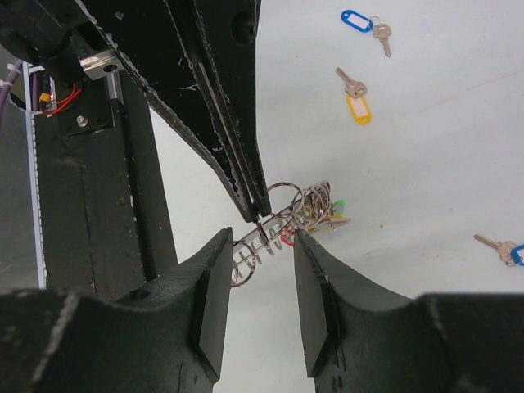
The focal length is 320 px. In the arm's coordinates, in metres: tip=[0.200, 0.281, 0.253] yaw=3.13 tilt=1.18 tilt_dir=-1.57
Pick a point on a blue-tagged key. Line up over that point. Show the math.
Blue-tagged key: at (357, 20)
Where the gripper would land: (272, 269)
Offset right in the picture ≈ 0.126 m
Offset up in the picture ≈ 0.341 m
Picture right, in the arm's axes = (cos(yaw), sin(yaw)) = (cos(3.13), sin(3.13)) = (-1.000, 0.012)
Picture up, in the arm's axes = (-sin(yaw), cos(yaw)) = (-0.012, -1.000)
Move = offset right × picture right + offset up × picture up = 0.126 × (-1.000, 0.012) + 0.341 × (-0.012, -1.000) = (-0.130, -0.339) m
New position = tip + move = (0.200, 0.281) + (-0.130, -0.339) = (0.070, -0.058) m
Distance to move = √((-0.130)² + (-0.339)²) = 0.363 m
Lined up already (within 0.02 m)? 0.363 ≥ 0.02, so no
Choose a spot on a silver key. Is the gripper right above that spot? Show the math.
Silver key: at (355, 89)
Where the gripper would land: (272, 269)
Offset right in the picture ≈ 0.114 m
Offset up in the picture ≈ 0.231 m
Picture right, in the arm's axes = (cos(yaw), sin(yaw)) = (cos(3.13), sin(3.13)) = (-1.000, 0.012)
Picture up, in the arm's axes = (-sin(yaw), cos(yaw)) = (-0.012, -1.000)
Move = offset right × picture right + offset up × picture up = 0.114 × (-1.000, 0.012) + 0.231 × (-0.012, -1.000) = (-0.117, -0.230) m
New position = tip + move = (0.200, 0.281) + (-0.117, -0.230) = (0.083, 0.051) m
Distance to move = √((-0.117)² + (-0.230)²) = 0.258 m
Lined up (within 0.02 m)? 0.258 ≥ 0.02, so no
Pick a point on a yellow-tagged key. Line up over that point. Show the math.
Yellow-tagged key: at (359, 106)
Where the gripper would land: (272, 269)
Offset right in the picture ≈ 0.117 m
Offset up in the picture ≈ 0.206 m
Picture right, in the arm's axes = (cos(yaw), sin(yaw)) = (cos(3.13), sin(3.13)) = (-1.000, 0.012)
Picture up, in the arm's axes = (-sin(yaw), cos(yaw)) = (-0.012, -1.000)
Move = offset right × picture right + offset up × picture up = 0.117 × (-1.000, 0.012) + 0.206 × (-0.012, -1.000) = (-0.119, -0.205) m
New position = tip + move = (0.200, 0.281) + (-0.119, -0.205) = (0.081, 0.076) m
Distance to move = √((-0.119)² + (-0.205)²) = 0.237 m
Lined up already (within 0.02 m)? 0.237 ≥ 0.02, so no
